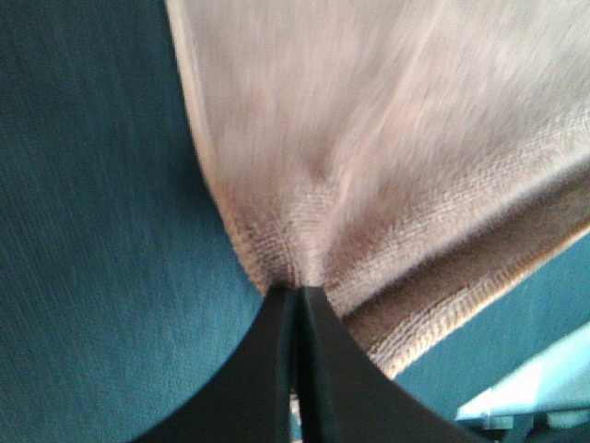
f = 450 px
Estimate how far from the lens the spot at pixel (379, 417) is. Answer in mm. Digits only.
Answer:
64
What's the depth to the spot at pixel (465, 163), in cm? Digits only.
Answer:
19.1
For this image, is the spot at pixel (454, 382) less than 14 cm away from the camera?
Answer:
no
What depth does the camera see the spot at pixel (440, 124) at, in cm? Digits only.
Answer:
18.2
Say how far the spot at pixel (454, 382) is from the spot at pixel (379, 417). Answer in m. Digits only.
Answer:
0.210
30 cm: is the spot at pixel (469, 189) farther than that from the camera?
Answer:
no
